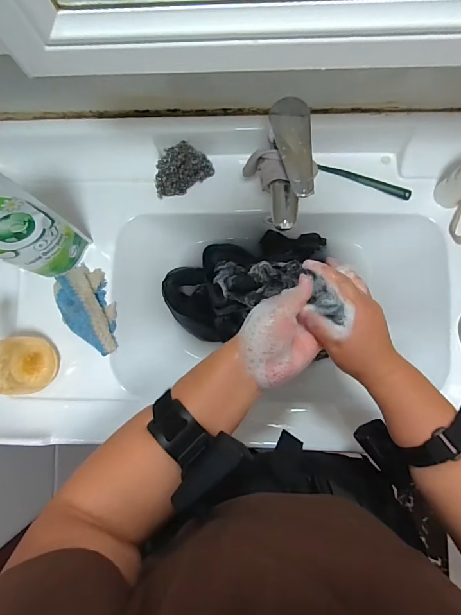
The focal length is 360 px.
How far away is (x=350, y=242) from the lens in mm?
601

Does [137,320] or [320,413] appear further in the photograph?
[137,320]

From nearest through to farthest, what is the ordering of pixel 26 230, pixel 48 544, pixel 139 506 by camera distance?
pixel 48 544, pixel 139 506, pixel 26 230

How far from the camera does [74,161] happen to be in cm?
54.7

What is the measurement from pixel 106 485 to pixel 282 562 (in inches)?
5.70

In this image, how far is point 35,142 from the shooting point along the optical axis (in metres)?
0.527

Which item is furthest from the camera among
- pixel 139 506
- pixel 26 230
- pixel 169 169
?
pixel 169 169

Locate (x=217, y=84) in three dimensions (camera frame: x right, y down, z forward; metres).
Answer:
(-0.018, -0.302, 0.485)

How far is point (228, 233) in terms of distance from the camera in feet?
2.006

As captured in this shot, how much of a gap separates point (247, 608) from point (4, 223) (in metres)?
0.435

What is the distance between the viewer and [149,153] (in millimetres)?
541

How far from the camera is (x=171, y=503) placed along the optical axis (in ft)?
0.971

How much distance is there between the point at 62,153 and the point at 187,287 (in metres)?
0.278

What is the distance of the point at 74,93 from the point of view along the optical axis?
0.490 meters

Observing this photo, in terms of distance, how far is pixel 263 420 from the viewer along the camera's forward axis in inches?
19.75

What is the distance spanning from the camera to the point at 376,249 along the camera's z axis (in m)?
0.586

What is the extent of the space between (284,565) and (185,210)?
49.1cm

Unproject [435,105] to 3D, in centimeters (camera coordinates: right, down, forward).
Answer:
(27.5, -27.1, 48.1)

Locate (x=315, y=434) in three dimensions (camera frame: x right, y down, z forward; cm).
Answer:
(11.7, 17.4, 49.2)

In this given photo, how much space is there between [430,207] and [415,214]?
2.4cm

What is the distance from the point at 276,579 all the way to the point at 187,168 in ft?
1.569

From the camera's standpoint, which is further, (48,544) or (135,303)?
(135,303)
